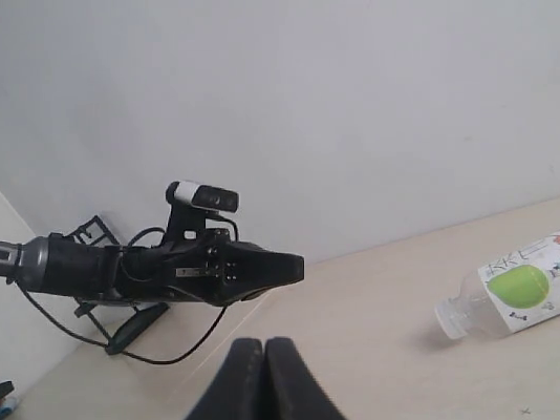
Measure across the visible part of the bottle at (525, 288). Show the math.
Real size ≈ 7.0 cm
Endpoints: (509, 254), (540, 321)
Apparent size = √((540 - 509)² + (321 - 254)²) = 74 px
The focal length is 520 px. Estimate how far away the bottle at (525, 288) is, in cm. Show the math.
Depth = focal length × real size / apparent size = 520 × 7.0 / 74 = 49.2 cm
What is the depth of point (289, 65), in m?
0.86
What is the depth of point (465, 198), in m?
0.81
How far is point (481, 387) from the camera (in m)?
0.48
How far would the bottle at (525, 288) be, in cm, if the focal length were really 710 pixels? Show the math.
Depth = focal length × real size / apparent size = 710 × 7.0 / 74 = 67.2 cm
